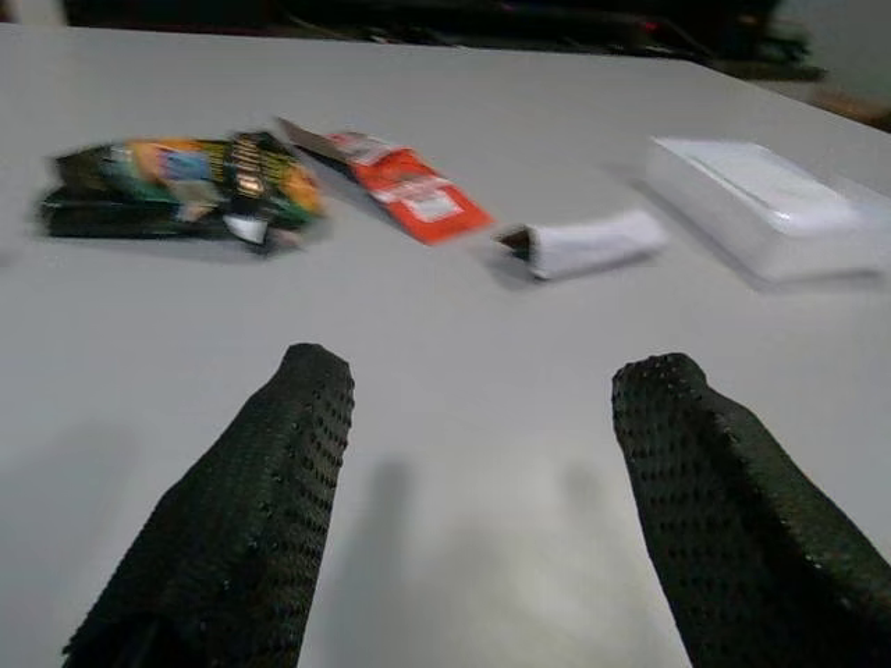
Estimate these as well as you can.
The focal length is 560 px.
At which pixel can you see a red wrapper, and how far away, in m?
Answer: (409, 187), 0.319 m
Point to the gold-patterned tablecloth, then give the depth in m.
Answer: Not in the image
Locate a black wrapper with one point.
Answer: (181, 181)
